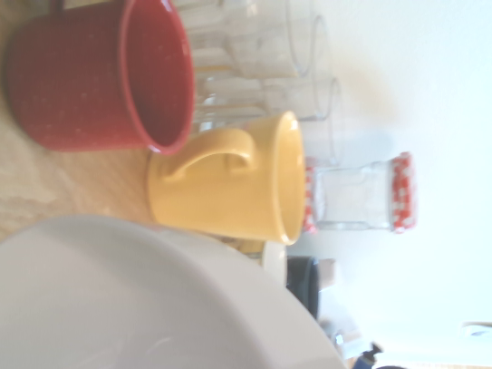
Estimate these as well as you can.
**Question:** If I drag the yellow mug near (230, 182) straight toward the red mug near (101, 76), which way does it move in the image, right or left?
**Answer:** Left.

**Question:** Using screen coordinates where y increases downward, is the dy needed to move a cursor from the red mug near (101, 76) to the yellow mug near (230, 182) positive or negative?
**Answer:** Positive.

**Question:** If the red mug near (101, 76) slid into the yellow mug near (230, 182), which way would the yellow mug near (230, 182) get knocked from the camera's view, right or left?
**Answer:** Right.

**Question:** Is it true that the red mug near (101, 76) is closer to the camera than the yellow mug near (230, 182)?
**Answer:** Yes.

